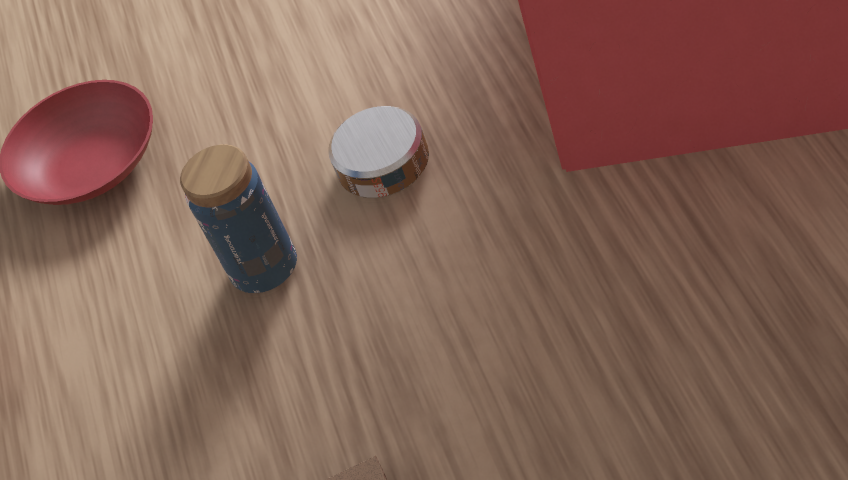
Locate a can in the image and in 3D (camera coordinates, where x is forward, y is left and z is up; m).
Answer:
(378, 151), at (1.305, 0.040, 0.077)

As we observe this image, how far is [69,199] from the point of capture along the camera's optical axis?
1361mm

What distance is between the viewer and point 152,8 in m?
1.567

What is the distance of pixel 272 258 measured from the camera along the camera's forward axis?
4.107ft

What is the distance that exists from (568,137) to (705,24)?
159 millimetres

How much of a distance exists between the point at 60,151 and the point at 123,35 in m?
0.164

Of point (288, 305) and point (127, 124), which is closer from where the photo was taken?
point (288, 305)

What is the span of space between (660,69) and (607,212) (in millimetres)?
130

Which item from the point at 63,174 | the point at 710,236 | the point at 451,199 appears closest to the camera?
the point at 710,236

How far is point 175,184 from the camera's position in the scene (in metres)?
1.392

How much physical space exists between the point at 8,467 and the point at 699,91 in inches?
25.20

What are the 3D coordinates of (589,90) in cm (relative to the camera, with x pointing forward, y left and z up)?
(120.9, -13.3, 12.0)

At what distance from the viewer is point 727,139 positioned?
1251 millimetres

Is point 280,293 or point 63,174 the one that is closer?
point 280,293

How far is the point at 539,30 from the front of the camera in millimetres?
1159

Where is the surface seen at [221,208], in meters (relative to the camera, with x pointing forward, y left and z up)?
(1.195, 0.161, 0.025)

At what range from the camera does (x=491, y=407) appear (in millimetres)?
1152

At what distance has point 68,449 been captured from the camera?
122.6cm
